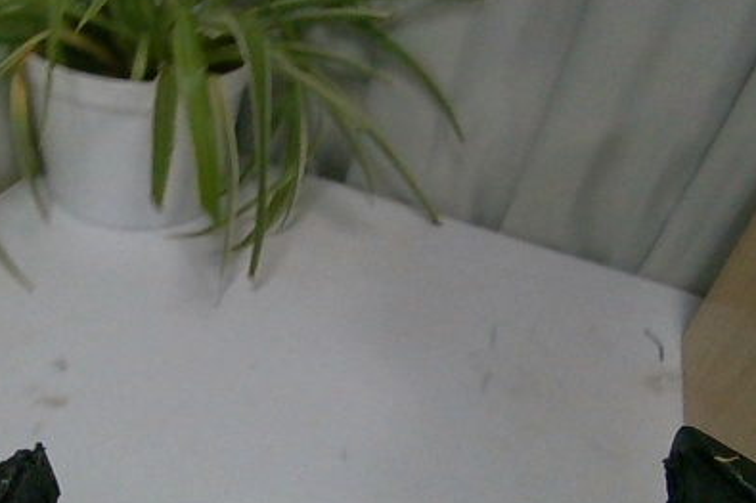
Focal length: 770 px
### What's the depth of the white pot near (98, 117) in this frame? Say it as you would aloud.
Fifty-one centimetres

### does the tool need to go right to center on the white pot
Yes or no?
No

